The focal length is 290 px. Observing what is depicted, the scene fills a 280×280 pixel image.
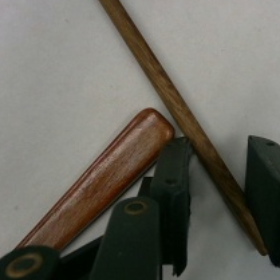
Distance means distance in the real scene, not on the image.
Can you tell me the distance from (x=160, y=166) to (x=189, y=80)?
4.5cm

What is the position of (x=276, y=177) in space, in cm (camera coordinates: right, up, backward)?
(3.4, -0.9, -6.8)

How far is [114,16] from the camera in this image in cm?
11.1

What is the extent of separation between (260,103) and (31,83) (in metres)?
0.086

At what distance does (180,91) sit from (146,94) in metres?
0.013

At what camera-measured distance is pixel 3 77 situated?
0.118 meters

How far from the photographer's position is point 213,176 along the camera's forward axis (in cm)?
10.2

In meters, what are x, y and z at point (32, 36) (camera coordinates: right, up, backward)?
(-0.039, 0.038, -0.117)

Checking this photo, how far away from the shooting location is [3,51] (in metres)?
0.119

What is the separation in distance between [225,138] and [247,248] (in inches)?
1.68

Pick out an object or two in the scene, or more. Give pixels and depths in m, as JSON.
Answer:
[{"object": "wooden spoon", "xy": [111, 174], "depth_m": 0.107}, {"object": "chopstick", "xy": [158, 80], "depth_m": 0.107}]

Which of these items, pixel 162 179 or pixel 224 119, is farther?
pixel 224 119

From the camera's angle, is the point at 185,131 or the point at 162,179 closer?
the point at 162,179

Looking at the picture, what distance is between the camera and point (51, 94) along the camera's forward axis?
4.56 inches

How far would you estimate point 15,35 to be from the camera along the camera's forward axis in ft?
0.387

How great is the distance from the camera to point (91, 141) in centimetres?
11.3

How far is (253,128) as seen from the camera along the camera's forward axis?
4.14 inches

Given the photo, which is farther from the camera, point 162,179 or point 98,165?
point 98,165
